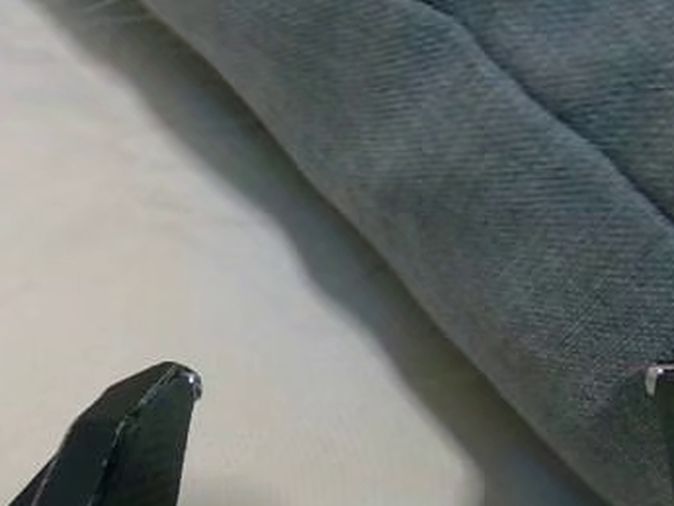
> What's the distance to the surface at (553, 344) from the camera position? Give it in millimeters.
119 mm
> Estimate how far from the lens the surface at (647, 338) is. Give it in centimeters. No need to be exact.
10 cm
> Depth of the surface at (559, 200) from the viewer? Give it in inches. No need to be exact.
4 in
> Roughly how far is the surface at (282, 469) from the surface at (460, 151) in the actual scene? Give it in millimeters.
76 mm
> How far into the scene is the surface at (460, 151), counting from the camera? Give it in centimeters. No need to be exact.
12 cm
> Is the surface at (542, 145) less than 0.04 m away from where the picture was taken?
No
